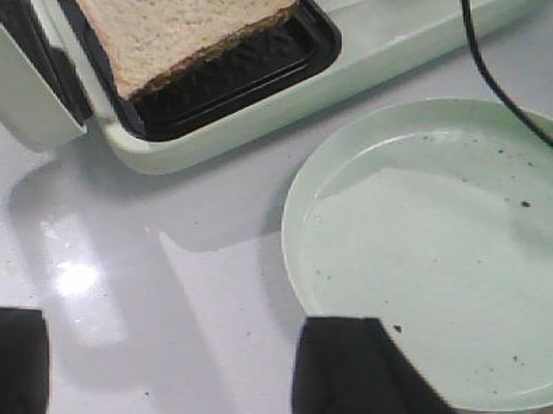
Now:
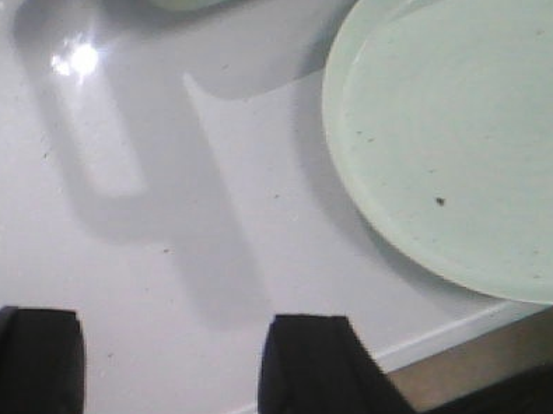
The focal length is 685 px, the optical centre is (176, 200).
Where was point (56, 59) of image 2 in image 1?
[46, 225]
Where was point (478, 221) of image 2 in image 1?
[436, 345]
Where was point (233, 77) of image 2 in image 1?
[203, 232]
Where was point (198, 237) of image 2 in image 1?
[177, 377]
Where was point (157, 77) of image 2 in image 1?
[135, 236]
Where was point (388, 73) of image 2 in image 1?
[339, 220]
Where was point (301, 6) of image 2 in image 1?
[259, 170]
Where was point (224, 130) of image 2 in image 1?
[197, 278]
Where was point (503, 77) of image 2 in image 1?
[439, 218]
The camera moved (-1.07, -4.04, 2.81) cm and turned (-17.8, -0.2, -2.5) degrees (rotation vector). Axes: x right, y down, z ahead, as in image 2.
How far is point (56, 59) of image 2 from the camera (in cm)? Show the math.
Same point in image 1: (46, 225)
Lens distortion: small
Without the rotation = (46, 225) rotated by (17.8, 0.2, 2.5) degrees = (47, 1)
Parallax in y = 1 - 59 = -58 px
Pixels from centre = 1 - 200 = -199 px
Depth = (focal length × move down - pixels from centre × move ahead) / parallax = (685 × (-4.04) - (-199) × 2.81) / (-58) = (-2767.4 - (-559.19)) / (-58) = -2208.21 / (-58) = 38.1 cm
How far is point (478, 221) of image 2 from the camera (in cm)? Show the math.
Same point in image 1: (436, 345)
Lens distortion: small
Without the rotation = (436, 345) rotated by (17.8, 0.2, 2.5) degrees = (432, 141)
Parallax in y = 141 - 221 = -80 px
Pixels from centre = 141 - 200 = -59 px
Depth = (focal length × move down - pixels from centre × move ahead) / parallax = (685 × (-4.04) - (-59) × 2.81) / (-80) = (-2767.4 - (-165.79)) / (-80) = -2601.61 / (-80) = 32.5 cm
